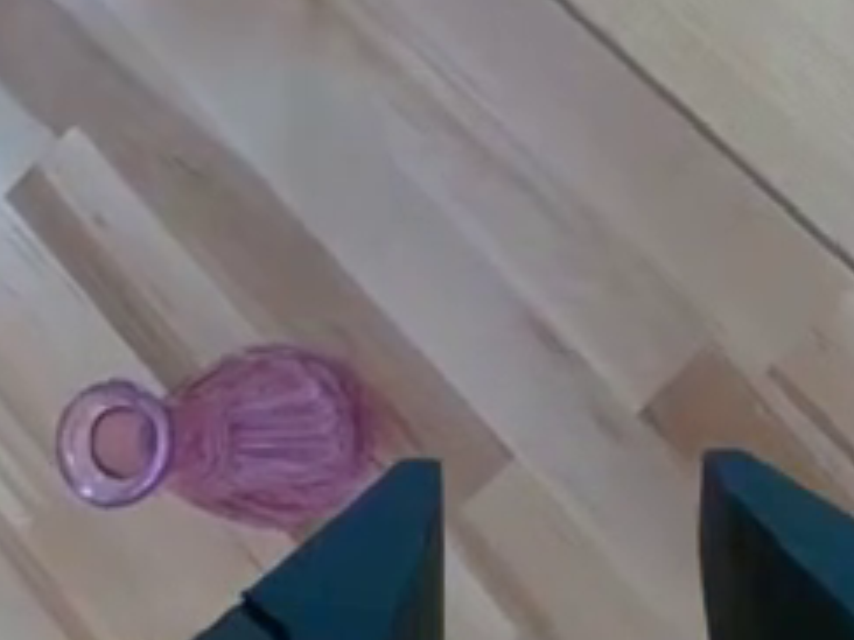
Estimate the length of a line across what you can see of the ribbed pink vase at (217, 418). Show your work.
True span ≈ 4.7 cm
Edges: (217, 365), (217, 512)
Apparent span = 512 - 365 = 147 px
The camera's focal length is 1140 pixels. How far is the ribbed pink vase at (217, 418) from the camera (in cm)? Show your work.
Depth = focal length * true span / apparent span = 1140 * 4.7 / 147 = 36.4 cm
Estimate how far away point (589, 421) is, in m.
0.43
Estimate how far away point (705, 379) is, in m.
0.42
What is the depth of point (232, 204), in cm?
46.3
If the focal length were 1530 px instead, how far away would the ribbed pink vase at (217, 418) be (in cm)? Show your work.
Depth = focal length * true span / apparent span = 1530 * 4.7 / 147 = 48.9 cm
